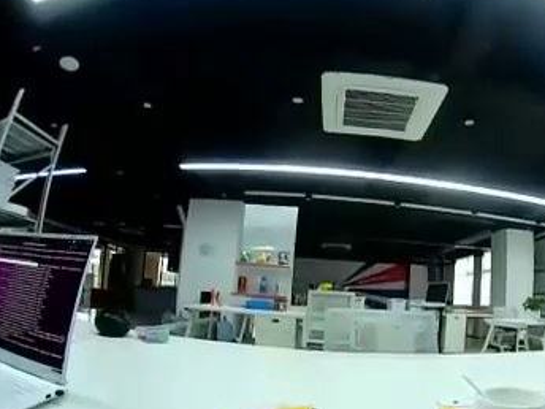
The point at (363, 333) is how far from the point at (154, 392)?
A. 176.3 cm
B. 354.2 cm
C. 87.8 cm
C.
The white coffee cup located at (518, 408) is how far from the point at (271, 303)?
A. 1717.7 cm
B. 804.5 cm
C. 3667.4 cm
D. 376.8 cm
D.
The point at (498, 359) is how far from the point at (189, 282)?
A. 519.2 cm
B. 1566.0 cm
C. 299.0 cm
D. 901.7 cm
A.
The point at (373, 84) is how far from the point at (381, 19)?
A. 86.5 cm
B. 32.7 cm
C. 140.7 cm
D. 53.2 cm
D.
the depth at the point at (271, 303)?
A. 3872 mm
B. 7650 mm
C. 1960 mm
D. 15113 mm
A.
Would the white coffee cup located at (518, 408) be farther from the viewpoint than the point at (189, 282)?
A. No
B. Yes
A.
